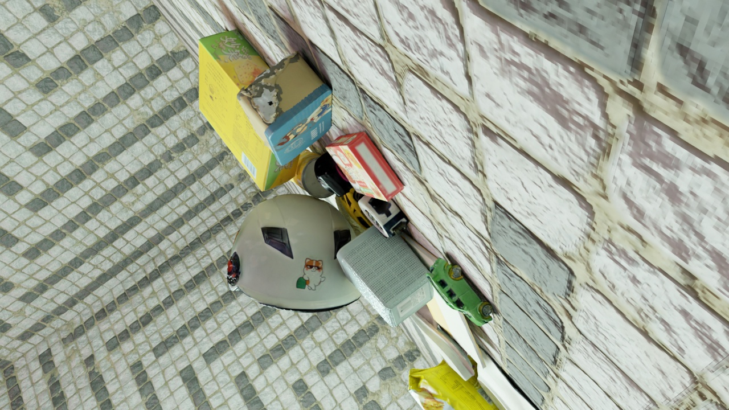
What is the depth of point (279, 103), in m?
0.585
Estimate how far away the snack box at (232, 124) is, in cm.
83.5
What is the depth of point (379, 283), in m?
0.684
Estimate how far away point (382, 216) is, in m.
0.666
